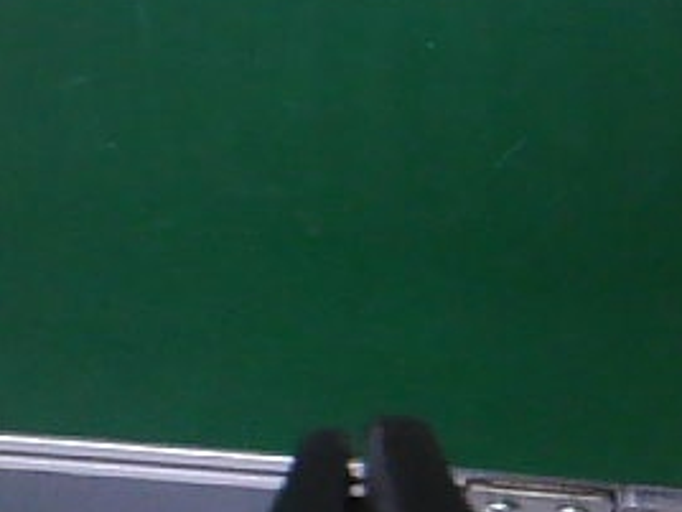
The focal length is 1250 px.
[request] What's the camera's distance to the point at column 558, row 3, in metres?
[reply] Roughly 0.346 m.
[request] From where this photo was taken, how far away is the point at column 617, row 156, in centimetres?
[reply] Estimated at 32.3 cm.
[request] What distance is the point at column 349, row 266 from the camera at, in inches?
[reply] Its depth is about 12.2 in.
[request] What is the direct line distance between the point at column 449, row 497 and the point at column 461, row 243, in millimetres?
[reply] Roughly 216 mm in a straight line.
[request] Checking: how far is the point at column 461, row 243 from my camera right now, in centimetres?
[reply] 31.2 cm from the camera.
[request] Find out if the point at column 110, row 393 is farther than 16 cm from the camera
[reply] yep
